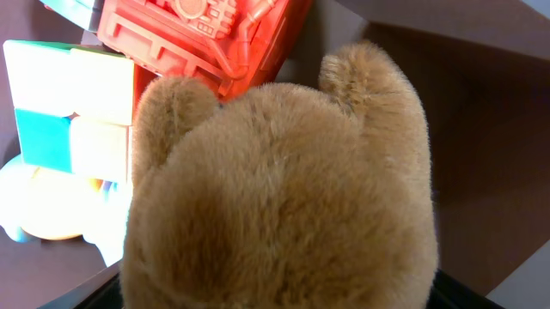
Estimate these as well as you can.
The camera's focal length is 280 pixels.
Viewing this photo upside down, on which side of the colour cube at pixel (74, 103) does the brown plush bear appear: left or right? left
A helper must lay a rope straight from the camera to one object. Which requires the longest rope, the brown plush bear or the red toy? the red toy
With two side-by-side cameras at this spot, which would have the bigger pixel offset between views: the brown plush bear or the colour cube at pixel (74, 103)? the brown plush bear
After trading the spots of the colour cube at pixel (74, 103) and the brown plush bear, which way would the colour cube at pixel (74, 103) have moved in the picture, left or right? right
